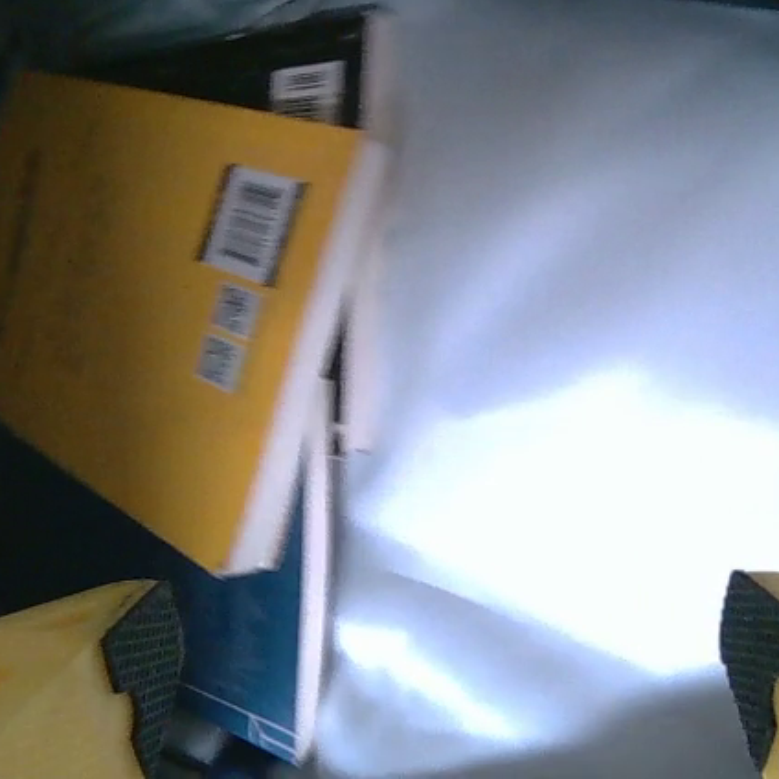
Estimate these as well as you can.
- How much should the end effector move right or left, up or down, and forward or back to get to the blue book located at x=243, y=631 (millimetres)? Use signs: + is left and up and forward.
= 68, -123, 110
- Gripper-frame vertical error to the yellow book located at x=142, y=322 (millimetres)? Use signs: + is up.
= -30
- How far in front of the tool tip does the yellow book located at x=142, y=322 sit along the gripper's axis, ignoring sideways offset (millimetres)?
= 162
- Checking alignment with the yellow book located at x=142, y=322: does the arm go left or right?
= left
